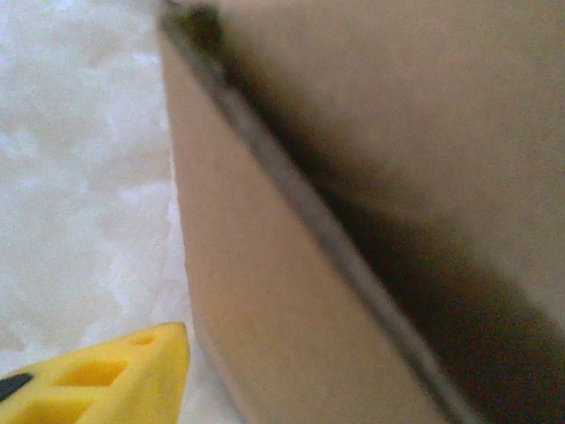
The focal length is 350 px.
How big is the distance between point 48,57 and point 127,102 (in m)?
0.048

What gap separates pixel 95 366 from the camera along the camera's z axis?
7.1 centimetres

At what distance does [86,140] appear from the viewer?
0.575 feet

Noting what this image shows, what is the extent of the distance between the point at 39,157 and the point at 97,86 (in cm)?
5.1

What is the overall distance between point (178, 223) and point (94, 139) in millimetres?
63

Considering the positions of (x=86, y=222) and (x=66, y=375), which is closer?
(x=66, y=375)

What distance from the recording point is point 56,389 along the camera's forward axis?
6.0 centimetres

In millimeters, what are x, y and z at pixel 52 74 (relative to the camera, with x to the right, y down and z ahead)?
(-120, -75, 183)

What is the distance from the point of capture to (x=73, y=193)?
164mm

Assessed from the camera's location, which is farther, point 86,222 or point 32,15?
point 32,15

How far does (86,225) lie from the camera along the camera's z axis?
16.1cm

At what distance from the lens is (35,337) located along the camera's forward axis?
140mm

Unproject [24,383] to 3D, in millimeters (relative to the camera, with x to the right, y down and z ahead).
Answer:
(-45, 30, 62)

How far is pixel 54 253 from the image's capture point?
15.3 centimetres

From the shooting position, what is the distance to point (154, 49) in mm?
207

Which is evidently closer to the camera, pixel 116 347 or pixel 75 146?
pixel 116 347

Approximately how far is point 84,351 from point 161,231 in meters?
0.099

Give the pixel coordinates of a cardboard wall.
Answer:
[265, 291]
